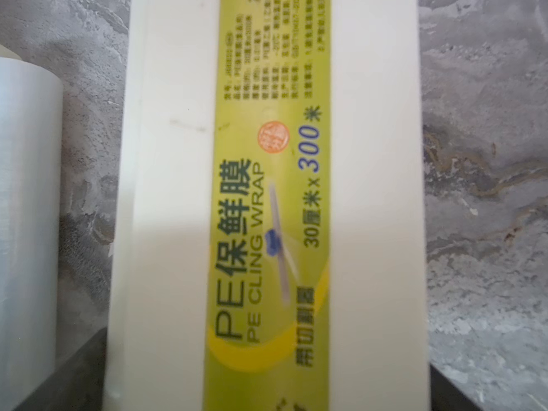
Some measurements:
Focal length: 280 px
**Question:** How far from the camera would you say the plastic wrap roll located at [3, 357] is (cm)? Use a full sentence.
**Answer:** Looking through the camera, the plastic wrap roll located at [3, 357] is about 15.4 centimetres away.

**Question:** Looking through the wrist camera, do I go up or down to face the plastic wrap roll located at [3, 357] head-on? Use a full sentence.
**Answer:** As shown by the wrist cam, the gripper reaches the plastic wrap roll located at [3, 357] in aim by moving down.

**Question:** Does the end effector have to travel left to line up with the plastic wrap roll located at [3, 357]?
**Answer:** yes

